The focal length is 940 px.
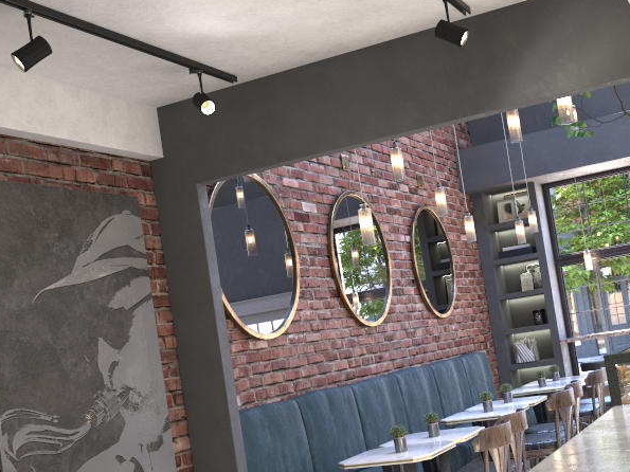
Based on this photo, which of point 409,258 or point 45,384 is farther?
point 409,258

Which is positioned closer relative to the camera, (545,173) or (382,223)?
(382,223)

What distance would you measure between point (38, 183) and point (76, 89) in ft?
1.90

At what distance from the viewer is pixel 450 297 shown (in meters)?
9.96

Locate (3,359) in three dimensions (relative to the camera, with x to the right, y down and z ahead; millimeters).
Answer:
(-1407, 562, 4346)

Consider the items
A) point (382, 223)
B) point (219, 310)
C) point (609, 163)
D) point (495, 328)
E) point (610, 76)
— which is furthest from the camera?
point (495, 328)

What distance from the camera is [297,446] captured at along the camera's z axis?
6.20 meters

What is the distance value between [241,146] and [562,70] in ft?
6.07

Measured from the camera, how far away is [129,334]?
203 inches

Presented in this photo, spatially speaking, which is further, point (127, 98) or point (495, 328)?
point (495, 328)

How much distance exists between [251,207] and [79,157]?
65.8 inches

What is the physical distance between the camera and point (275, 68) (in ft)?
17.2

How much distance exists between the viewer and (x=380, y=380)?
25.1 ft

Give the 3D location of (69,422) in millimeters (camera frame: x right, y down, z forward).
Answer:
(-1191, 911, 4622)

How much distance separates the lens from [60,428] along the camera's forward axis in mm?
4567

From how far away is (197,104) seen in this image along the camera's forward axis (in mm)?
4914

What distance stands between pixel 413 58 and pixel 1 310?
2.39 meters

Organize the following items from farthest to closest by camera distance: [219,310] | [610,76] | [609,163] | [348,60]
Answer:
[609,163] > [219,310] > [348,60] > [610,76]

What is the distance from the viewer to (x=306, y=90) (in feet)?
17.2

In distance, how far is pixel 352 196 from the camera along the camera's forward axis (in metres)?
8.16

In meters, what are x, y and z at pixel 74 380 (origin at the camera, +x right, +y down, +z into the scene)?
(-1.19, 0.72, 4.71)

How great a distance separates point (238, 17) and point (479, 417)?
3.82m

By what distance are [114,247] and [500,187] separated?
678cm
